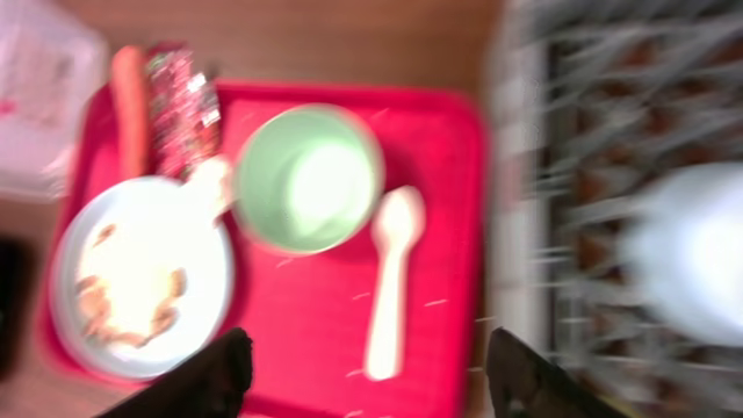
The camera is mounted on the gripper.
Camera-to-plate at pixel (x=145, y=203) range?
A: 36.3 cm
B: 63.8 cm
C: 196.6 cm
D: 112.0 cm
A
If the gripper moves 10 cm in the direction it points, is it still short of the red tray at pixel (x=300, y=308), or not?
A: Yes
B: No
A
am i left of the red tray
A: No
B: Yes
A
How far is the plate at pixel (x=145, y=203) displaced sideways from the gripper fingers?
A: 21.8 cm right
B: 21.8 cm left
B
